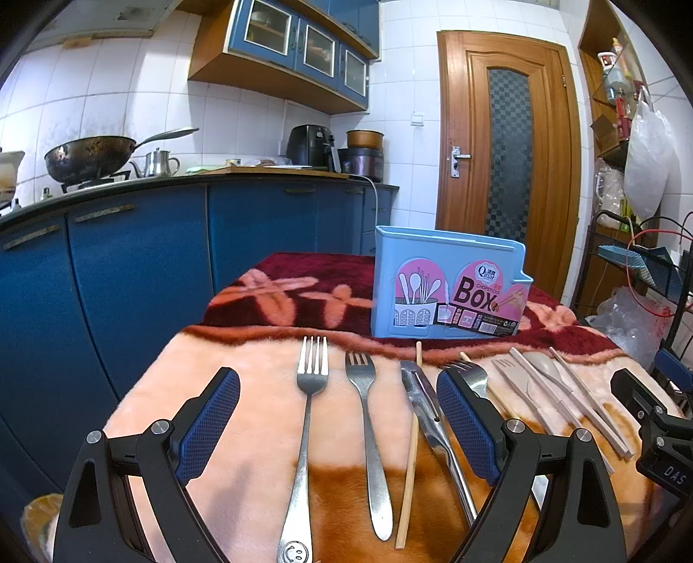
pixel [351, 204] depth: 119 cm
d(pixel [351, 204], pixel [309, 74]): 71 cm
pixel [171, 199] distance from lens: 52 cm
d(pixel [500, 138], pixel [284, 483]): 162 cm
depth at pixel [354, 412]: 17 cm
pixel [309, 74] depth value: 95 cm
